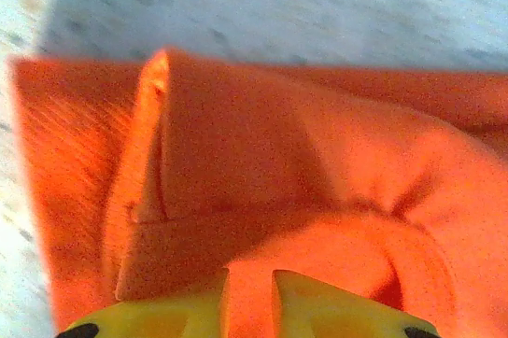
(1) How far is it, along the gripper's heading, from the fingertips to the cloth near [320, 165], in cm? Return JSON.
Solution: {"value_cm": 3}
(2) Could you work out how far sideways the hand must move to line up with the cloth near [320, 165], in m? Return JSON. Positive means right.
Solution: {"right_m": 0.02}
